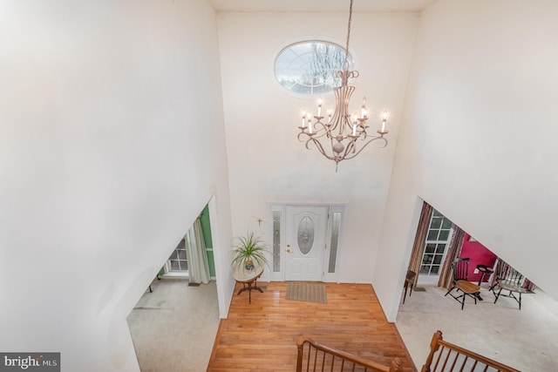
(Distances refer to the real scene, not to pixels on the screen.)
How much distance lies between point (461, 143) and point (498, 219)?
2.94 feet

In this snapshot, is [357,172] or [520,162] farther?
[357,172]

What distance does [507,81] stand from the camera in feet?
7.24

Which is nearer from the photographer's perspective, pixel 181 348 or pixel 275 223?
pixel 181 348

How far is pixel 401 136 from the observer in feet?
14.1

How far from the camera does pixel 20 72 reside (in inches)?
42.1

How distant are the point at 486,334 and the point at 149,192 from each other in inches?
224

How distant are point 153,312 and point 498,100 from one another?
5.70 m

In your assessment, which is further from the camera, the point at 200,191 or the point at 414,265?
the point at 414,265

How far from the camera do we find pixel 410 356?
13.1 feet

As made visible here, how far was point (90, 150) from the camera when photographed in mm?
1454

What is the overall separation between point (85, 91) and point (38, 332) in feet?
3.90

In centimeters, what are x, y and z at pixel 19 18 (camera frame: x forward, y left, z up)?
(106, 103, 67)

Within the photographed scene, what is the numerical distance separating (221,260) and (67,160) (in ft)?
10.8

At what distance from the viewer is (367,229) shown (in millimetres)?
5125

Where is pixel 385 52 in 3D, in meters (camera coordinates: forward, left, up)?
(4.02, -1.62, 2.02)

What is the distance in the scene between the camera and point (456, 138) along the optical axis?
113 inches

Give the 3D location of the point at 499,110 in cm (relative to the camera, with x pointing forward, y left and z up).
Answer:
(230, -191, 66)

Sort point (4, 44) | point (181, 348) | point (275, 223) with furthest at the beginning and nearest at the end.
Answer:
point (275, 223) → point (181, 348) → point (4, 44)

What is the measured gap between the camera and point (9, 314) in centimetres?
107

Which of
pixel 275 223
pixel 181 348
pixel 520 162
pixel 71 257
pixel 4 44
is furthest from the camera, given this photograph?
pixel 275 223

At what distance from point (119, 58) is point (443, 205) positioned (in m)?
3.42

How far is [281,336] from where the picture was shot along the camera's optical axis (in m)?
4.29
